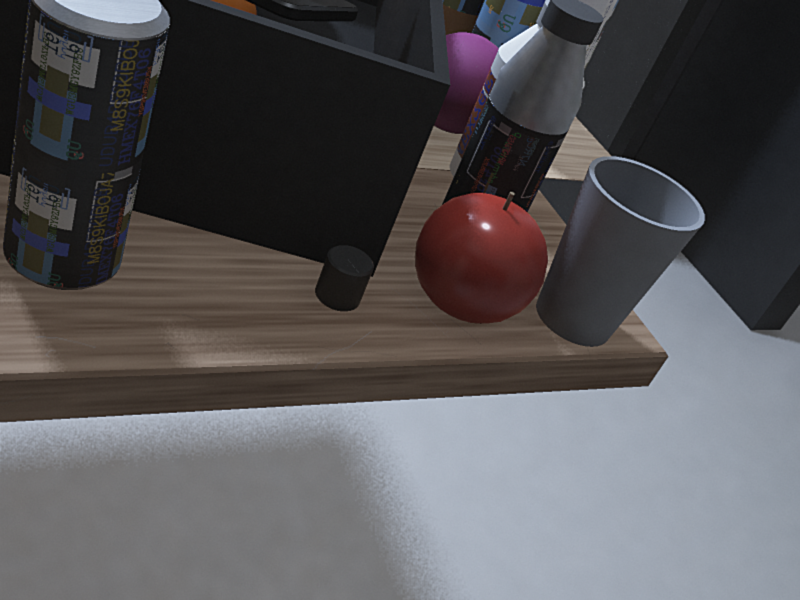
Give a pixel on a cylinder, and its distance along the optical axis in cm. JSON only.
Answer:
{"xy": [344, 278], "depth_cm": 47.6}

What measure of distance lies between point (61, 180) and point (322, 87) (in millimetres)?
130

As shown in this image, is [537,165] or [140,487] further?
[140,487]

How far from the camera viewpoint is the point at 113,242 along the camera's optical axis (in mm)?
429

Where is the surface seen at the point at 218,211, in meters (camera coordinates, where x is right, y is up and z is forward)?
(-0.095, 0.046, 0.497)

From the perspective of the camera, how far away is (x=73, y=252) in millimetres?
418

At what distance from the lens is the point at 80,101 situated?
37.2 centimetres

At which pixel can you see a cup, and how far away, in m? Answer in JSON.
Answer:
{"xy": [614, 248], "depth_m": 0.494}

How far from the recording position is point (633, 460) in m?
1.737

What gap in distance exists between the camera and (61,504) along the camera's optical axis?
49.96 inches

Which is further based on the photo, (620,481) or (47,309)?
(620,481)

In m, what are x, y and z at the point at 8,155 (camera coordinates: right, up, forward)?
(-0.196, 0.072, 0.477)

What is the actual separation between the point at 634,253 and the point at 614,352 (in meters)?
0.077

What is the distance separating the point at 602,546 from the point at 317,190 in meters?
1.207

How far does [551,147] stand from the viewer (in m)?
0.529

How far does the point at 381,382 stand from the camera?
1.572 feet

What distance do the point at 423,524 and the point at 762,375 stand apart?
103.0 cm

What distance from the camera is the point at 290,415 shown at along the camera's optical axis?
153.6cm

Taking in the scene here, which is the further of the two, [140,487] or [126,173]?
[140,487]
